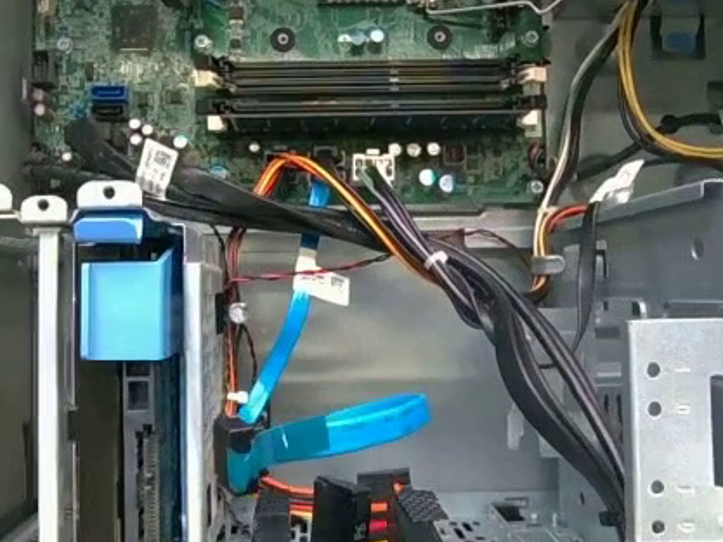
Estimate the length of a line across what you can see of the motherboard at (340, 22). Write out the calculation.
Actual span: about 24.2 cm
Endpoints: (37, 22), (543, 22)
Apparent span = 543 - 37 = 506 px
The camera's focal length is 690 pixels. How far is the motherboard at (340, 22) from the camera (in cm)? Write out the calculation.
Depth = focal length * actual span / apparent span = 690 * 24.2 / 506 = 33.0 cm
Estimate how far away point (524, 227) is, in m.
0.33
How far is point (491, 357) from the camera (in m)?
0.34
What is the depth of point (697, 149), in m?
0.28
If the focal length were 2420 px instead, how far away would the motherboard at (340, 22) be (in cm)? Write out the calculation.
Depth = focal length * actual span / apparent span = 2420 * 24.2 / 506 = 115.7 cm
